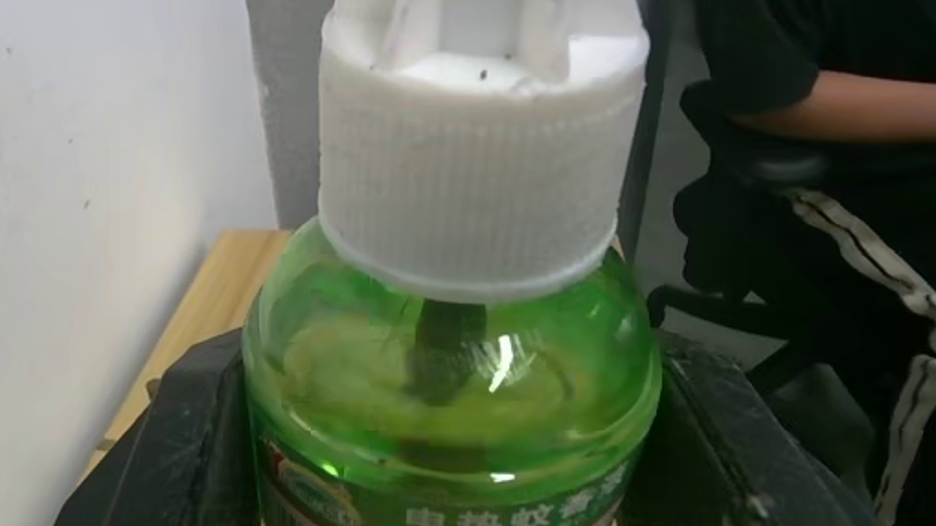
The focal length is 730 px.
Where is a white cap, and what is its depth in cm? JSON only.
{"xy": [486, 52], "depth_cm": 5.7}
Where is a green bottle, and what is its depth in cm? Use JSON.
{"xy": [453, 357], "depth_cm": 6.3}
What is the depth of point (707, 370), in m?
0.074
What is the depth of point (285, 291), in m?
0.071
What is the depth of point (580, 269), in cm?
6.2
